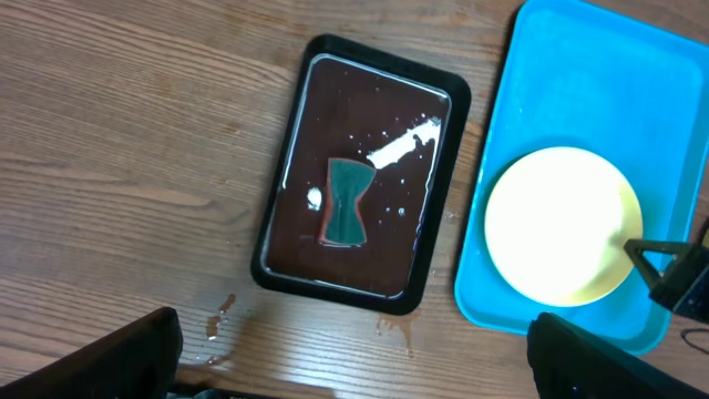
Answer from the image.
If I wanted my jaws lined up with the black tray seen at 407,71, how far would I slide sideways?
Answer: Right by 2.3 in.
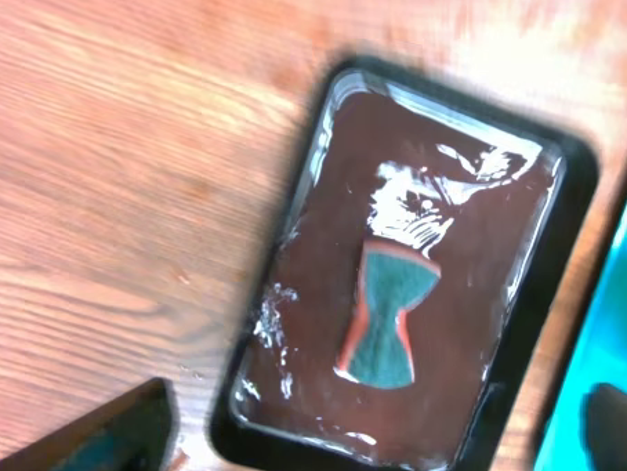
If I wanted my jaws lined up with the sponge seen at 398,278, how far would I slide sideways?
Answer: Right by 0.5 in.
